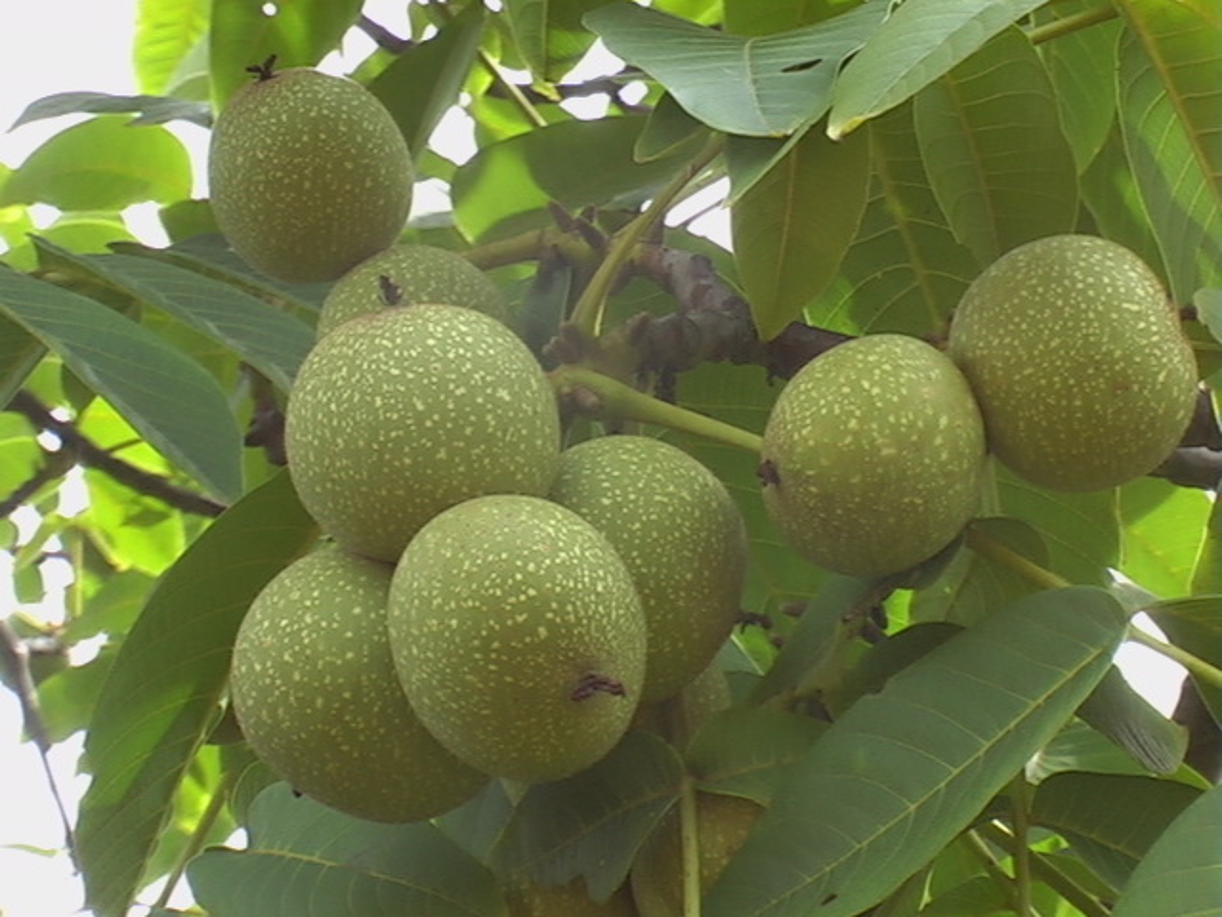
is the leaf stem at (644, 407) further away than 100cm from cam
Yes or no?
no
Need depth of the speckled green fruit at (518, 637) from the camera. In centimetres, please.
40.1cm
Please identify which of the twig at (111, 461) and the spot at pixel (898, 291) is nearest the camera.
the spot at pixel (898, 291)
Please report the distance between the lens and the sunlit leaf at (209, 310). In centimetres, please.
48.1cm
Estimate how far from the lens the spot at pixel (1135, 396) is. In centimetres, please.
43.5cm
